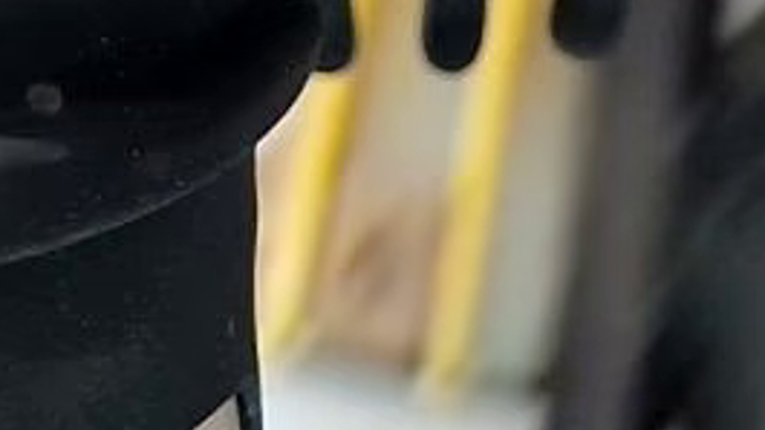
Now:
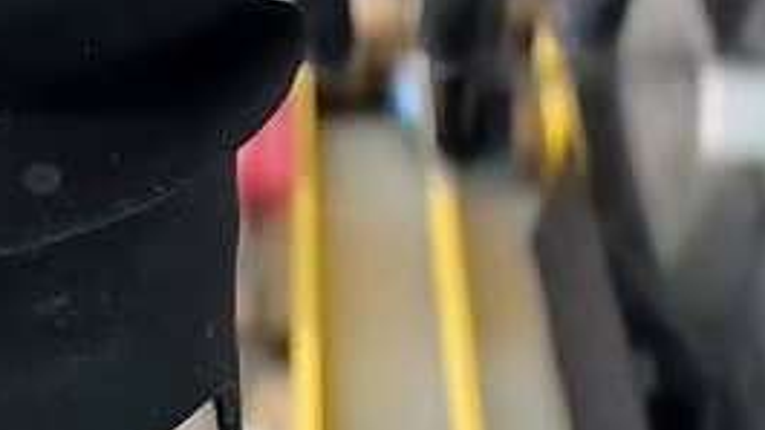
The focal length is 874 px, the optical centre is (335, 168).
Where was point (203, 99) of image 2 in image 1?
on the gripper
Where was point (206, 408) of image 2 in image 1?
on the gripper
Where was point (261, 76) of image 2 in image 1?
on the gripper
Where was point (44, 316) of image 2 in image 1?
on the gripper
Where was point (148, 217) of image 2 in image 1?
on the gripper
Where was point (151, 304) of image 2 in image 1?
on the gripper
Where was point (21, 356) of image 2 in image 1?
on the gripper
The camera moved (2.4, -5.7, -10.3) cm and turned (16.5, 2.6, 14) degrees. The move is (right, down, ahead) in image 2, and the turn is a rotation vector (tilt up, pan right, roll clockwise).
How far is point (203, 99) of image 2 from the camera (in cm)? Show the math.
In image 1: it moves with the camera, so can't triangulate
Depth by eye ≈ 6.9 cm
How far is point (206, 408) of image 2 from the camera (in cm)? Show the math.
In image 1: it moves with the camera, so can't triangulate
Depth by eye ≈ 9.6 cm
